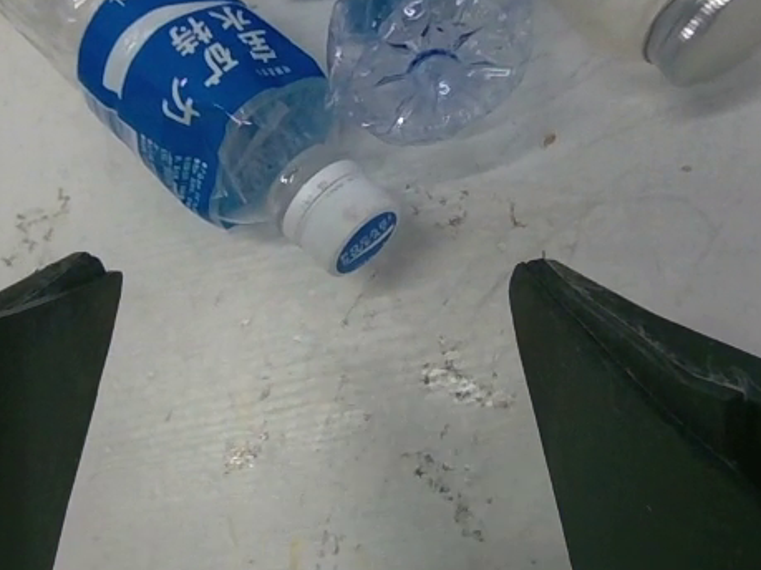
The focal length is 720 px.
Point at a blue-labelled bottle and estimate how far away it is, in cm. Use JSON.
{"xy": [201, 85], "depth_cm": 21.3}
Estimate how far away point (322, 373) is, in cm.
23.7
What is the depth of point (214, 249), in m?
0.264
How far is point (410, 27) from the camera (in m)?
0.200
